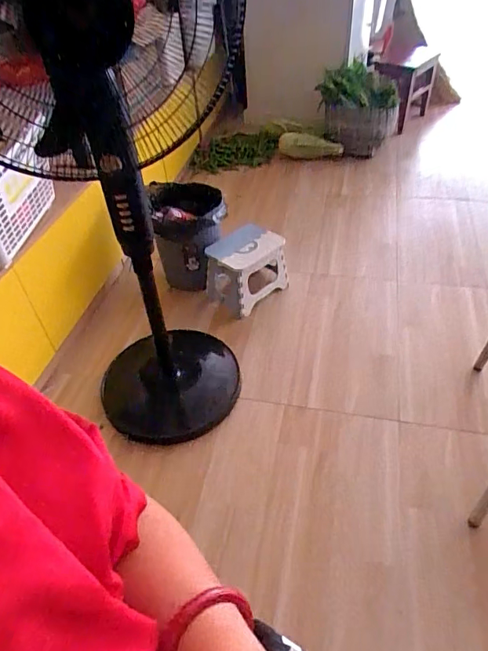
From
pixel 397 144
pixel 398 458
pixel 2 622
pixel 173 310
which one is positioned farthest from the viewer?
pixel 397 144

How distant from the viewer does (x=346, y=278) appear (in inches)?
57.66

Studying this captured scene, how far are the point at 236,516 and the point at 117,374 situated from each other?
1.935ft

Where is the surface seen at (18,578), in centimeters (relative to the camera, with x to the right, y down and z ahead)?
(-10.2, 11.5, 21.1)

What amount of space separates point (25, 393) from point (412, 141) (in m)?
2.547

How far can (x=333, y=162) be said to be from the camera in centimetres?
192.9

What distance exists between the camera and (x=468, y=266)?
1582 millimetres

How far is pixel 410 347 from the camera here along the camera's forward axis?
4.462 ft

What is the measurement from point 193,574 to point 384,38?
2512 millimetres

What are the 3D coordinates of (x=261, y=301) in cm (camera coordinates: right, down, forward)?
(5.9, -8.0, 154.6)

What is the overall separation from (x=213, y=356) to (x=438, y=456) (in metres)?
0.687

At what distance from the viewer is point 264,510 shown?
1.124 m

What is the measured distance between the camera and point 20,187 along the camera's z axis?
1.057 metres

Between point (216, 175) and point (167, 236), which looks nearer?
point (167, 236)

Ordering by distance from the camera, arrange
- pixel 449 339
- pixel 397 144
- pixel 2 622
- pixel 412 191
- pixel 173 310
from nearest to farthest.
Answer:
pixel 2 622 < pixel 449 339 < pixel 173 310 < pixel 412 191 < pixel 397 144

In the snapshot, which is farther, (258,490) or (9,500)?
(258,490)

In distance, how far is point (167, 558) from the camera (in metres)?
0.341

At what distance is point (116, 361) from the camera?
4.724 feet

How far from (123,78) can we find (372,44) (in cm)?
190.4

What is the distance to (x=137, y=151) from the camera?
2.644 ft

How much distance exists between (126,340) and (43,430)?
1.205 metres

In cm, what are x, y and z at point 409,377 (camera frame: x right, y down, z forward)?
(47.4, 14.9, 132.7)
